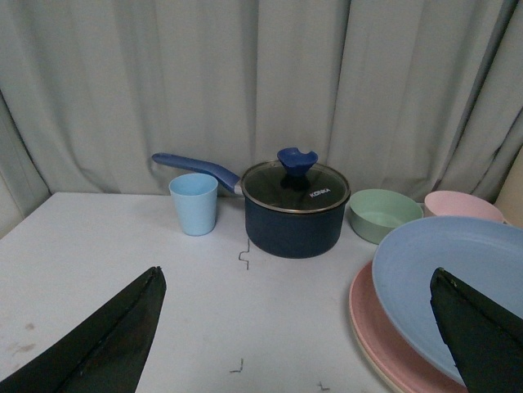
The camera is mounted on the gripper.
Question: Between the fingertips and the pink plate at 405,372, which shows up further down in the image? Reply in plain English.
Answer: The pink plate at 405,372 is further down in the image.

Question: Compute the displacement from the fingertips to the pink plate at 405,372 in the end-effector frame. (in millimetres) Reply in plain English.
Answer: In gripper coordinates, the offset from the fingertips to the pink plate at 405,372 is 141 mm to the right, 251 mm down and 124 mm forward.

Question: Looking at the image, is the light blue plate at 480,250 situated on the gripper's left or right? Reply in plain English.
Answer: Compared with the jaws, the light blue plate at 480,250 is off to the right.

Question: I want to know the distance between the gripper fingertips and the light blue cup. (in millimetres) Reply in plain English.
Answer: The distance from the fingertips to the light blue cup is 434 mm.

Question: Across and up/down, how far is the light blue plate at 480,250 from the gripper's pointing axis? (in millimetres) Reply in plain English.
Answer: To line the gripper up with the light blue plate at 480,250 in its own frame, it should move 277 mm to the right and 196 mm down.

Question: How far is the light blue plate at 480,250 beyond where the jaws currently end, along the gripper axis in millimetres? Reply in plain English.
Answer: Only counting the approach direction, the light blue plate at 480,250 is forward of the fingertip plane by 255 mm.

